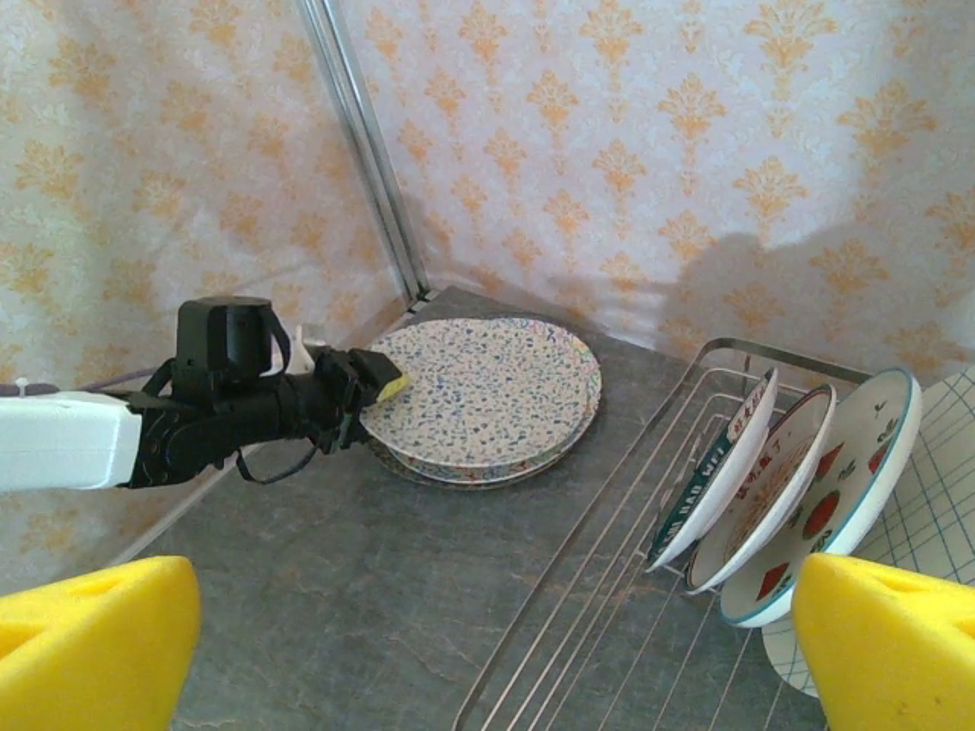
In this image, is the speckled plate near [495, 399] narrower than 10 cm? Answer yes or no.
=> No
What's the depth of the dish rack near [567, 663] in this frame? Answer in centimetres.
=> About 46.0 cm.
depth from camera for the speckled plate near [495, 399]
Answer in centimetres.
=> 65.0 cm or so.
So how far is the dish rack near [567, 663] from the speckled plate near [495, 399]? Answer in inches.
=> Somewhere around 10.9 in.
